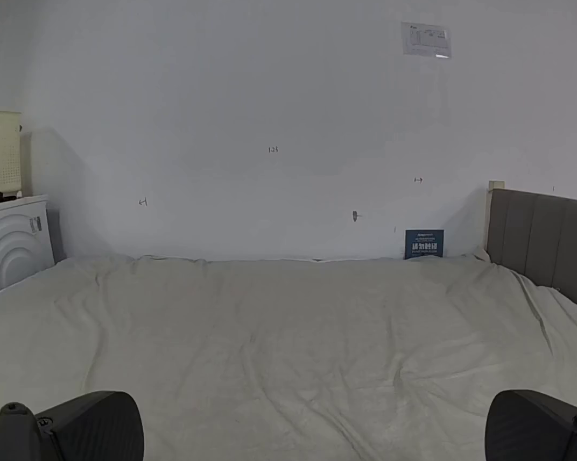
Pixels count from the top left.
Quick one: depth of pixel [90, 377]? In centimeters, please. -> Depth: 45.9 centimeters.
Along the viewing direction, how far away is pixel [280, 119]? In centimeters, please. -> About 121.9 centimeters from the camera.
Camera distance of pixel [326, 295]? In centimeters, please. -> It's about 84.5 centimeters away.
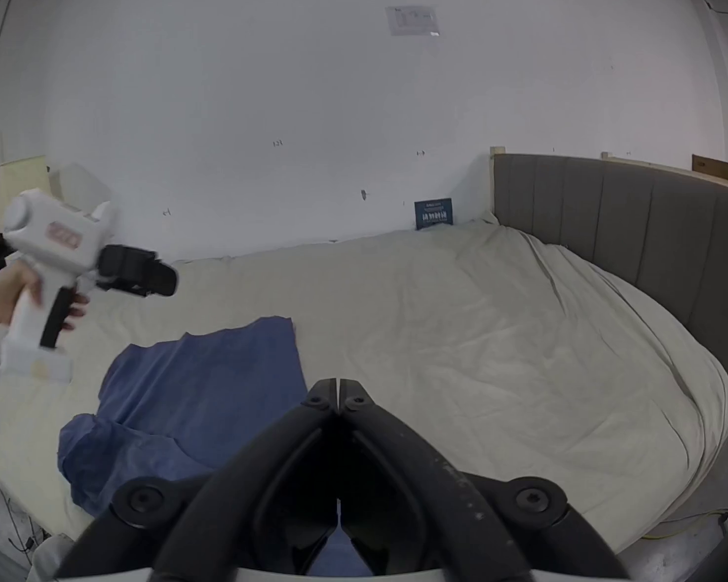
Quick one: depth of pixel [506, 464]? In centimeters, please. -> Depth: 27.3 centimeters.
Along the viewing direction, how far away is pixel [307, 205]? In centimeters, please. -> About 116.3 centimeters from the camera.
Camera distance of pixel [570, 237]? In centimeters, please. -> It's about 64.3 centimeters away.
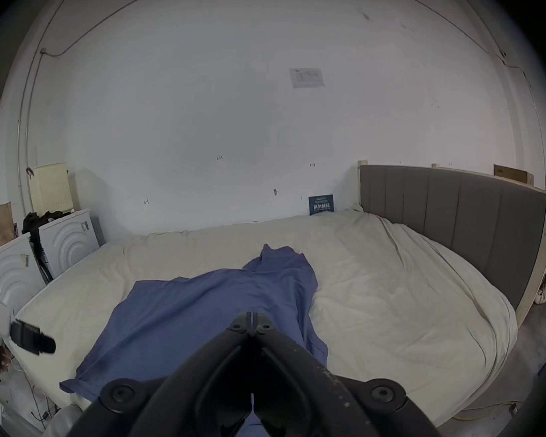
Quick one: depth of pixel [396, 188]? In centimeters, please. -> Depth: 76.9 centimeters.
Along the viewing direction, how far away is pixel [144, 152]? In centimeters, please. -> About 112.6 centimeters from the camera.
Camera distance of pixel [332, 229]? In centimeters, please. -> It's about 89.1 centimeters away.
